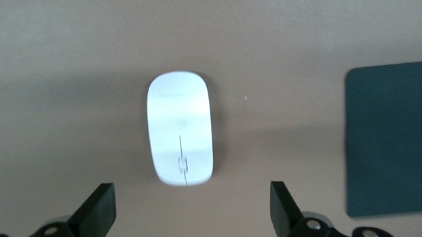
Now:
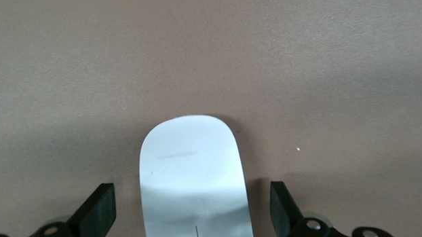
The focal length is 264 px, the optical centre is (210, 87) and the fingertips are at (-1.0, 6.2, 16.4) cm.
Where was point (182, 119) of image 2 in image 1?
[174, 73]
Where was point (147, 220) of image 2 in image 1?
[151, 131]
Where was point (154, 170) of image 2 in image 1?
[156, 102]
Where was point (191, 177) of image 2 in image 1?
[178, 109]
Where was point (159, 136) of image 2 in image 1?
[159, 83]
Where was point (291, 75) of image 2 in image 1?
[246, 52]
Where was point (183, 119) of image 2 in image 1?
[175, 74]
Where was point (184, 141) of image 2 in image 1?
[175, 87]
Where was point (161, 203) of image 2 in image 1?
[159, 122]
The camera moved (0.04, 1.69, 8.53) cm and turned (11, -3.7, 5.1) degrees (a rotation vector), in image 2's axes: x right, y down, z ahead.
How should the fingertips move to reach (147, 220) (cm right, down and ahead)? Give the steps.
Same point in image 1: (151, 131)
Lens distortion: small
With the camera's turn undone = (151, 131) rotated by (-11, 3.7, -5.1) degrees = (173, 189)
Parallax in y = 189 - 220 = -31 px
Pixels from centre = 189 - 87 = 102 px
Depth = (focal length * move down - pixels from centre * move ahead) / parallax = (264 * 1.69 - 102 * 8.53) / (-31) = (446.16 - 870.06) / (-31) = -423.9 / (-31) = 13.7 cm
Right of the camera = (x - centre x) * depth / focal length = (147 - 210) * 13.7 / 264 = -3.3 cm
Down from the camera = (y - centre y) * depth / focal length = (220 - 87) * 13.7 / 264 = 6.9 cm
Offset = (right, down, depth) - fingertips = (-3.3, 6.9, 13.7) - (-1.0, 6.2, 16.4) = (-2.3, 0.7, -2.7) cm
Is that point where the fingertips would close? maybe
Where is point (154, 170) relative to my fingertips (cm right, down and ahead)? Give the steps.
Same point in image 1: (156, 102)
Lens distortion: small
With the camera's turn undone = (156, 102) rotated by (-11, 3.7, -5.1) degrees = (176, 158)
Parallax in x = 176 - 154 = 22 px
Pixels from centre = 176 - 210 = -34 px
Depth = (focal length * move right - pixels from centre * move ahead) / parallax = (264 * 0.04 - (-34) * 8.53) / 22 = (10.56 - (-290.02)) / 22 = 300.58 / 22 = 13.7 cm
Right of the camera = (x - centre x) * depth / focal length = (154 - 210) * 13.7 / 264 = -2.9 cm
Down from the camera = (y - centre y) * depth / focal length = (170 - 87) * 13.7 / 264 = 4.3 cm
Offset = (right, down, depth) - fingertips = (-2.9, 4.3, 13.7) - (-1.0, 6.2, 16.4) = (-1.9, -1.9, -2.7) cm
Is that point where the fingertips would close? no
